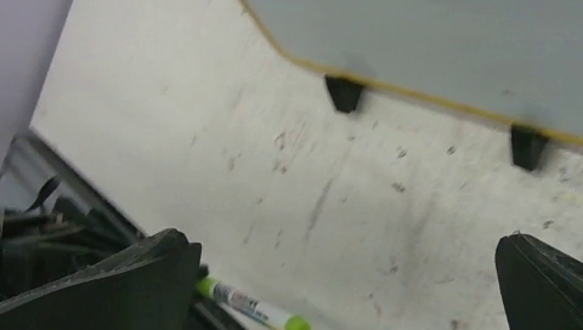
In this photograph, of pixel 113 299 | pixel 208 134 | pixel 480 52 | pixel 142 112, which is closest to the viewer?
pixel 113 299

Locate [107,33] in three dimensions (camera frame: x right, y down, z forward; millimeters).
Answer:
(-221, -161, 675)

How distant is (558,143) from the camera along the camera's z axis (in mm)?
283

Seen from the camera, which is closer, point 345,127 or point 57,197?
point 345,127

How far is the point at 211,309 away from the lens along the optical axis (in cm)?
45.8

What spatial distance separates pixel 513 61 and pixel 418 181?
11.9cm

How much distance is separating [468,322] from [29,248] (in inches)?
9.14

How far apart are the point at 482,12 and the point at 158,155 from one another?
1.292 ft

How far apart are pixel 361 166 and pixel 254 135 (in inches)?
4.66

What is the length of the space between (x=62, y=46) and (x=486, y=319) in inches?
26.52

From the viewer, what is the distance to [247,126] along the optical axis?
46.6cm

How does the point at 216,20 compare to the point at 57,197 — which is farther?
the point at 57,197

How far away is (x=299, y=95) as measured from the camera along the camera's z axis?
1.409 ft

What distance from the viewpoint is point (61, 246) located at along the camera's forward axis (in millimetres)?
261

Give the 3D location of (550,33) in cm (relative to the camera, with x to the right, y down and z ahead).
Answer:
(10.9, -5.6, 21.0)

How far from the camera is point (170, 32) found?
57.8 centimetres

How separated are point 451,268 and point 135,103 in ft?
1.35

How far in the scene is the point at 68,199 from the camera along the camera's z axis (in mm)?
656

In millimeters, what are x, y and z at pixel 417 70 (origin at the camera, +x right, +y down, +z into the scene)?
(75, -56, 306)

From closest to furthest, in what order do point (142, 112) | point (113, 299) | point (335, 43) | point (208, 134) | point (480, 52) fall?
1. point (113, 299)
2. point (480, 52)
3. point (335, 43)
4. point (208, 134)
5. point (142, 112)

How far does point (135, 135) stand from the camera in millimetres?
588

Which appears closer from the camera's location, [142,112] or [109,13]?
[142,112]

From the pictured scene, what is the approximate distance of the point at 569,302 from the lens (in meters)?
0.09
